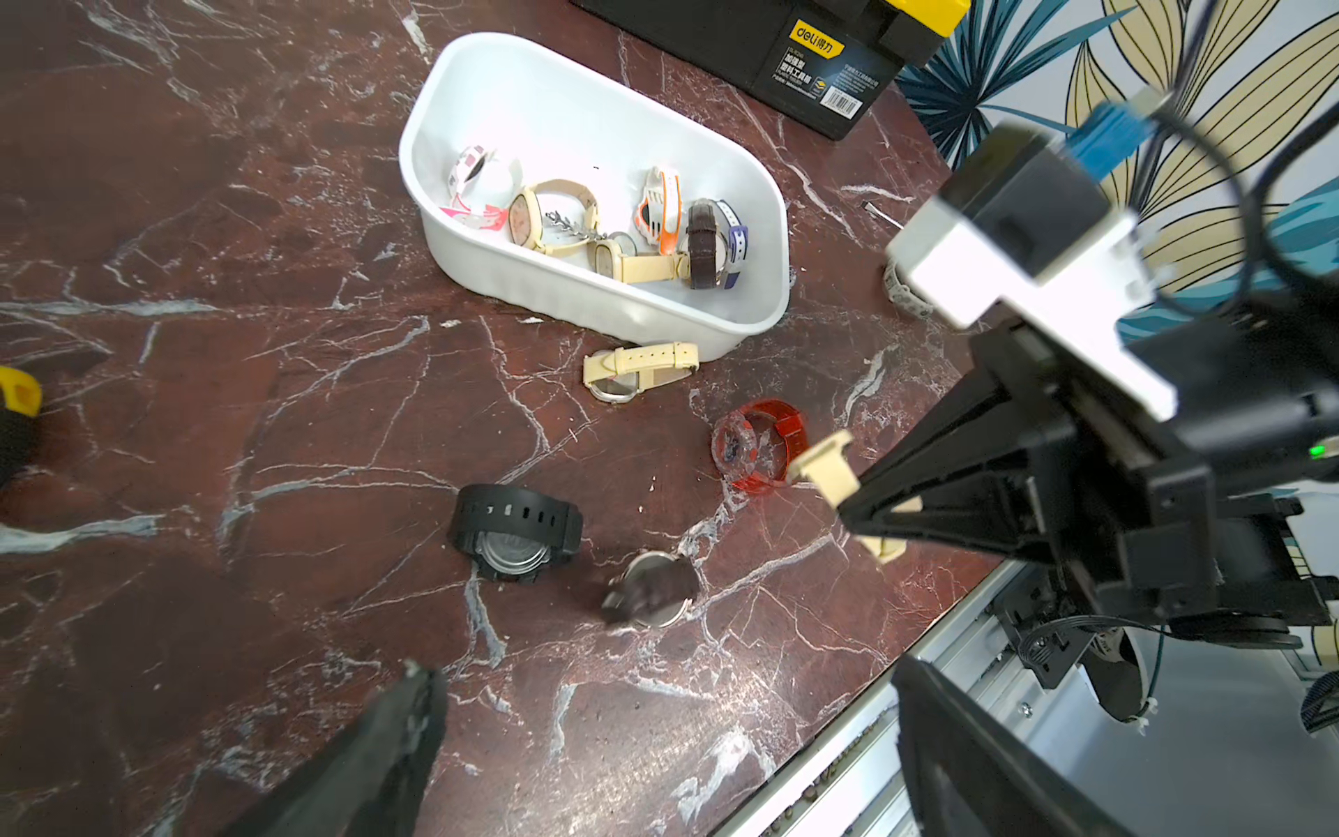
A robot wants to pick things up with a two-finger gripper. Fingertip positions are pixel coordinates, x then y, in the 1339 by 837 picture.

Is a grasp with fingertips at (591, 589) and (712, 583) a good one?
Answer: Yes

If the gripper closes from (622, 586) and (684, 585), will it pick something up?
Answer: No

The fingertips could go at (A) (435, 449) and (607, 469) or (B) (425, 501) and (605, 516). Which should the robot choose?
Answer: B

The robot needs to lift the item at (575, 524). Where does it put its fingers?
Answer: [[511, 574], [526, 484]]

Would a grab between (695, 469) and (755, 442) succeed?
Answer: Yes

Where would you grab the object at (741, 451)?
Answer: [[704, 405], [748, 508]]

